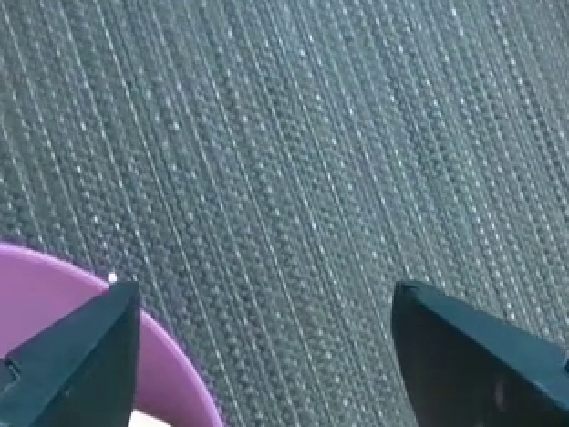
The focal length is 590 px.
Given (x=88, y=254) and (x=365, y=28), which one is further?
(x=365, y=28)

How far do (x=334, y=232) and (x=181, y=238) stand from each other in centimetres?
6.8

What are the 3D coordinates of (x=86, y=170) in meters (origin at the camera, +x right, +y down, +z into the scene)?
(-0.078, -0.017, 0.228)

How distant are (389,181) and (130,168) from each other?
11.6cm

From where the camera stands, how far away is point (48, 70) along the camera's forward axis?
8.94 inches

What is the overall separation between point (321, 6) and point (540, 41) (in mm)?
121

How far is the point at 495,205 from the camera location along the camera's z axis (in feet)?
0.963

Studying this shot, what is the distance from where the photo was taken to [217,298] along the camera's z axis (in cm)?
24.0

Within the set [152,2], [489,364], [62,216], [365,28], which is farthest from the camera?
[365,28]

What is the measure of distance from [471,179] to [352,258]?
0.073 m

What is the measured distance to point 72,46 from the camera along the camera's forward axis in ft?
0.760

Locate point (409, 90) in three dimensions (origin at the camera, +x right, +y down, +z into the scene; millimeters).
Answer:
(57, -58, 285)

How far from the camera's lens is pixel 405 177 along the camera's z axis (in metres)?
0.278

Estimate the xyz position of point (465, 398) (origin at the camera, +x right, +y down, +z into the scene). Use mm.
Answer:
(25, 25, 84)

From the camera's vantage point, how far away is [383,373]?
26.2 centimetres

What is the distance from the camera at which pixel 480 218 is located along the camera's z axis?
29.0cm

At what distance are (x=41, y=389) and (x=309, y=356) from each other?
194mm

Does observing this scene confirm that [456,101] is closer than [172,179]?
No

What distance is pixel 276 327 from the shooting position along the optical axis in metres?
0.247

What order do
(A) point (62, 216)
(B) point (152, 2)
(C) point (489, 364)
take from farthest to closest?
(B) point (152, 2) > (A) point (62, 216) > (C) point (489, 364)

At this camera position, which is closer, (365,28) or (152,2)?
(152,2)

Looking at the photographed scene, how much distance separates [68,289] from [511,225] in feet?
0.682

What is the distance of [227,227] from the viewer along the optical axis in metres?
0.245
